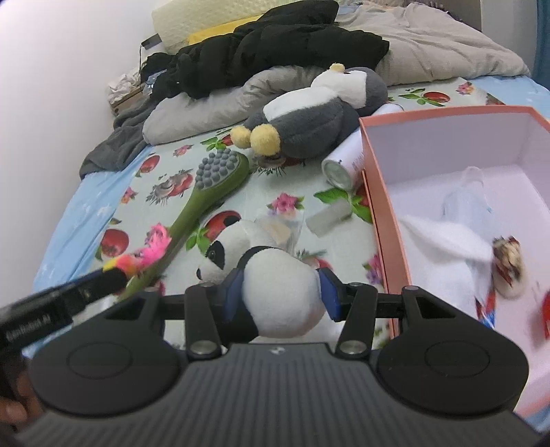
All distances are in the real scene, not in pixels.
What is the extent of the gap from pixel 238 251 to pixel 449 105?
1.883 feet

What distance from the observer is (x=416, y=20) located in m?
0.712

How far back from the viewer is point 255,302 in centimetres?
11.6

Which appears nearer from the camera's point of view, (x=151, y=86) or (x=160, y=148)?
(x=160, y=148)

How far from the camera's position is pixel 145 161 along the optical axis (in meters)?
0.629

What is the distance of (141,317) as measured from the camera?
0.219 ft

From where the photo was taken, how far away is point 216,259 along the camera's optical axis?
16.4 centimetres

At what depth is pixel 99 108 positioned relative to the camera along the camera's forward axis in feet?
4.535

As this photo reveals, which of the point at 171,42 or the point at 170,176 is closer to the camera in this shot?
the point at 170,176

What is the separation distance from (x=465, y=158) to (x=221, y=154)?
426 millimetres

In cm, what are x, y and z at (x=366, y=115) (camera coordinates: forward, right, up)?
(42.7, 16.0, 17.9)

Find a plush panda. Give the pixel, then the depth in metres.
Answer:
(275, 292), 0.117 metres

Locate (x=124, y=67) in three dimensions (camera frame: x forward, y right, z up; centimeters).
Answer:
(147.0, -119.9, 112.4)

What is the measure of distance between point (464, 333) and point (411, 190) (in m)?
0.335

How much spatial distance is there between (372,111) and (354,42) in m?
0.193

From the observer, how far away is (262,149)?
37.5cm

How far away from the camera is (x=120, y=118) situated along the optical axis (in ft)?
2.957

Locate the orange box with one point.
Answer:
[378,193]

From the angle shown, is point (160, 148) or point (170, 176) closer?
point (170, 176)
